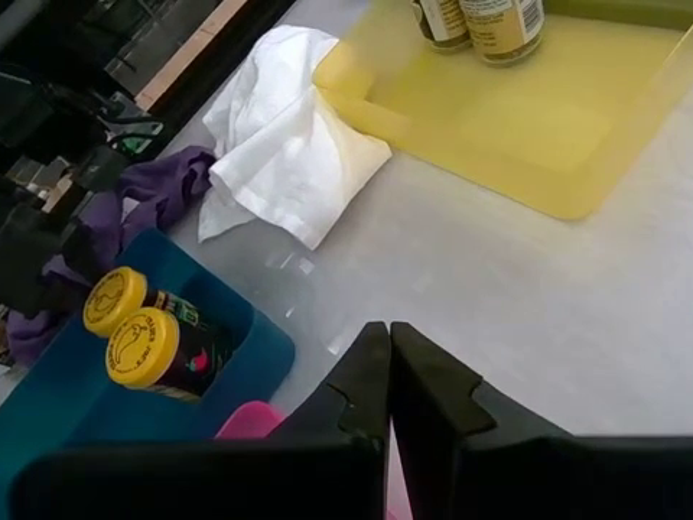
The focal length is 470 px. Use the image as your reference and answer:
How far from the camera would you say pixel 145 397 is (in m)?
0.418

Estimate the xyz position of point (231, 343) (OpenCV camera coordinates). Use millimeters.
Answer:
(-84, 61, 344)

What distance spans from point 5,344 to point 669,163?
0.623 metres

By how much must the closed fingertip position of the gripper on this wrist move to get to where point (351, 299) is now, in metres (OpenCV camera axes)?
(-0.007, 0.012, 0.257)

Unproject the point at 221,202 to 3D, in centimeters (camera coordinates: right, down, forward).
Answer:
(-12.9, -5.9, 48.8)

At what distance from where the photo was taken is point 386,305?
0.350m

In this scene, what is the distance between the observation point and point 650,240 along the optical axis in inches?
11.16

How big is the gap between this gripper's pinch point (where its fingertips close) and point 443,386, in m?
0.037

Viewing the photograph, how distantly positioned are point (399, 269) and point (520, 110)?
0.526 ft

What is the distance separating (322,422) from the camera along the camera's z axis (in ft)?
0.203

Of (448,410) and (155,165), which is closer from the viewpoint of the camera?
(448,410)

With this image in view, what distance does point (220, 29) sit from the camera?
68.0 cm

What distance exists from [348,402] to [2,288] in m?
0.281

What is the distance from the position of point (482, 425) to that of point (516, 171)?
26.7cm

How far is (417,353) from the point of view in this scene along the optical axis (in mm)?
87

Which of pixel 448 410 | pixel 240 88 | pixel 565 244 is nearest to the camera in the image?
pixel 448 410

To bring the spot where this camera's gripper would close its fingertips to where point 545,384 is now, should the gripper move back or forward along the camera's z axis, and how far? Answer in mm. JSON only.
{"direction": "forward", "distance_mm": 165}

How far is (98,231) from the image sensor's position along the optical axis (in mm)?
482

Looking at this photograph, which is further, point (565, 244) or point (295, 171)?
point (295, 171)

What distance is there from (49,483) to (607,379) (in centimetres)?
28.4

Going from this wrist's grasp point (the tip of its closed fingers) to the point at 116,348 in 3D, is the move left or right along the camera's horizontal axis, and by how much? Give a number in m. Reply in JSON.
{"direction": "left", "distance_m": 0.152}

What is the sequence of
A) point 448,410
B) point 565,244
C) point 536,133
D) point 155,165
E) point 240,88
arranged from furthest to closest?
point 155,165, point 240,88, point 536,133, point 565,244, point 448,410

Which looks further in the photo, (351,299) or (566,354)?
(351,299)

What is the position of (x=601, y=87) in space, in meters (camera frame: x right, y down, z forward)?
(0.190, -0.129, 0.348)

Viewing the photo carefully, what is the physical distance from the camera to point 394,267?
0.361 meters

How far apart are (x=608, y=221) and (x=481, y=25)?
0.181 meters

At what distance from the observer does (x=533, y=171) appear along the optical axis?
285 mm
